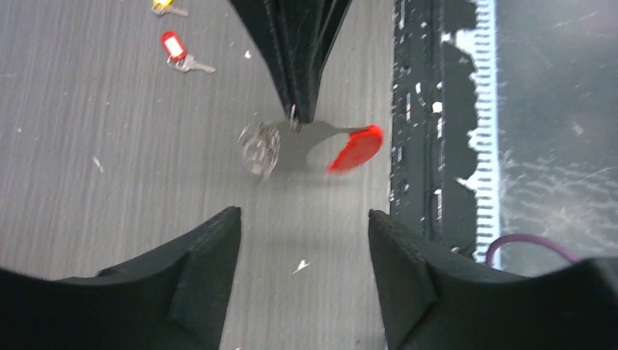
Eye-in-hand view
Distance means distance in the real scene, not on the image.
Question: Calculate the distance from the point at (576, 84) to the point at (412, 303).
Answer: 45.5 cm

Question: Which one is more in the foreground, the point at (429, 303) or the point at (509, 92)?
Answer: The point at (429, 303)

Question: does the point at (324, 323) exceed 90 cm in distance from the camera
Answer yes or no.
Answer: No

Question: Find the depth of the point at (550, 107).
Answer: 38.2 cm

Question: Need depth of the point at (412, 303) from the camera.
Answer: 8.0 cm

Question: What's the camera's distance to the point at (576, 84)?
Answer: 38.4 cm

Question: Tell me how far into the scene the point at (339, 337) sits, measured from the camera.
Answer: 35.9 cm

